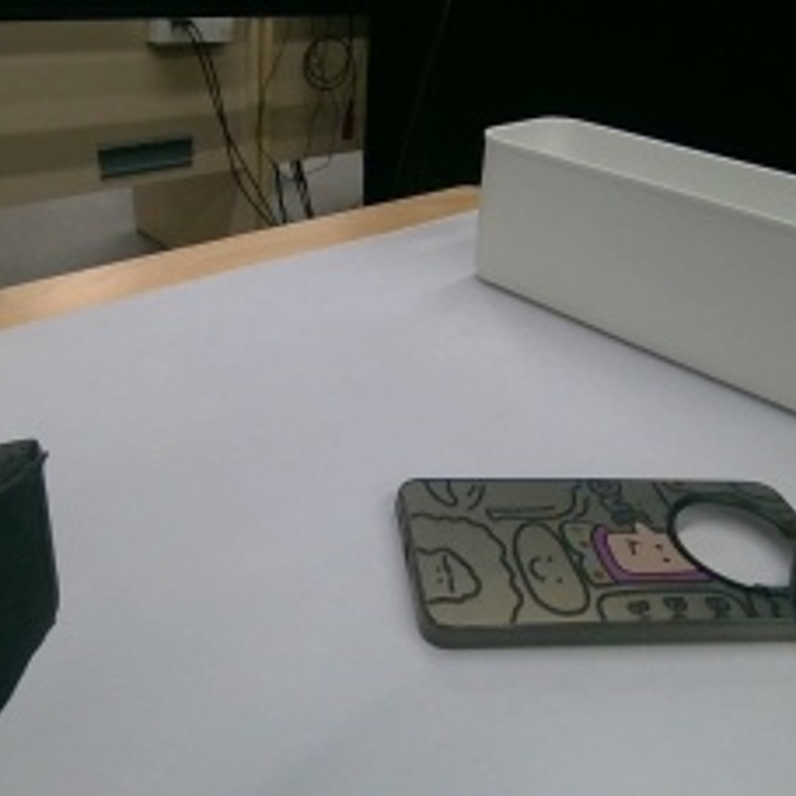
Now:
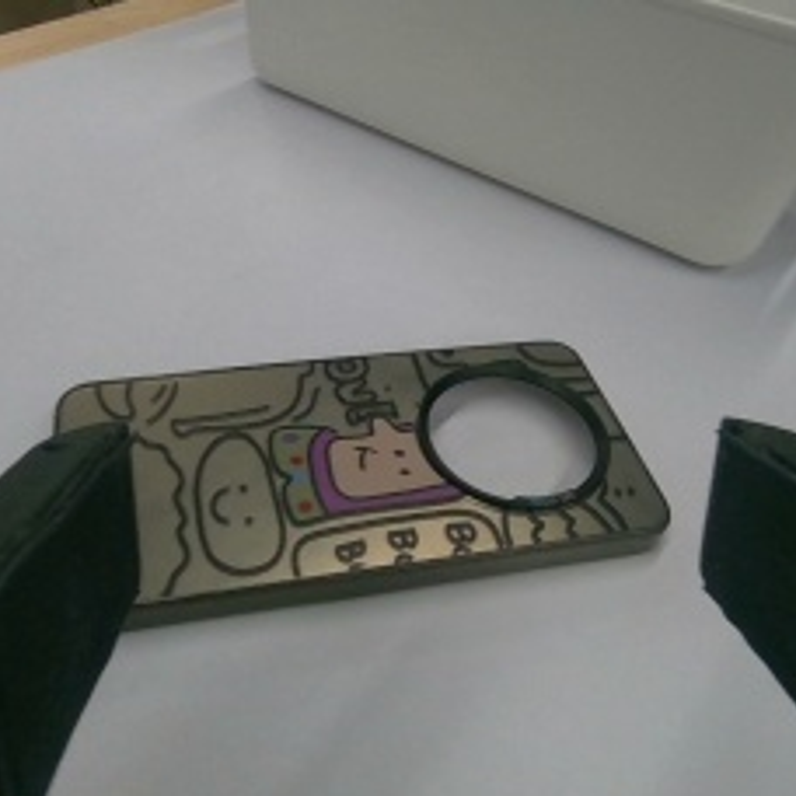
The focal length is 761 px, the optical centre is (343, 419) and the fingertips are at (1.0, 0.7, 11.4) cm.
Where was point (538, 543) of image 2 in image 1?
[777, 618]
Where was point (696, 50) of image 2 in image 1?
out of view
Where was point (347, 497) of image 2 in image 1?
[627, 572]
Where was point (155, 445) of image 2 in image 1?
[479, 524]
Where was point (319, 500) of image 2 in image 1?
[608, 572]
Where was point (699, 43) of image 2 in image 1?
out of view
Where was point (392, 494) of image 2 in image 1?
[660, 573]
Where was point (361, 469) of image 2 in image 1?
[633, 554]
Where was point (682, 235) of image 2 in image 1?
out of view
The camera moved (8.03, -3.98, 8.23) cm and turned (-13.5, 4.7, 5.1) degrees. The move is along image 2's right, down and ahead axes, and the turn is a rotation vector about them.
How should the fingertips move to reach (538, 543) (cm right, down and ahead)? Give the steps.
In image 1: (777, 618)
Lens distortion: small
Corrected for the turn = (777, 618) rotated by (13.5, -4.7, -5.1) degrees = (695, 397)
Shift in x = 695 - 538 = 157 px
Pixels from centre = 695 - 343 = 352 px
Depth = (focal length · move right - pixels from centre · move ahead) / shift = (761 · 8.03 - 352 · 8.23) / 157 = (6110.83 - 2896.96) / 157 = 3213.87 / 157 = 20.5 cm
Right of the camera = (x - centre x) · depth / focal length = (538 - 343) · 20.5 / 761 = 5.3 cm
Down from the camera = (y - centre y) · depth / focal length = (543 - 419) · 20.5 / 761 = 3.3 cm
From the fingertips = (right, down, depth) - fingertips = (5.3, 3.3, 20.5) - (1.0, 0.7, 11.4) = (4.3, 2.6, 9.1) cm
Between the fingers? no
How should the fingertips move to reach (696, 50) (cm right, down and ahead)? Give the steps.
In image 1: out of view, so can't triangulate
Estimated depth ≈ 25.1 cm
Right of the camera ≈ 11.8 cm
Down from the camera ≈ -12.3 cm
From the fingertips = (right, down, depth) - fingertips = (11.8, -12.3, 25.1) - (1.0, 0.7, 11.4) = (10.8, -13.0, 13.7) cm
Between the fingers? no
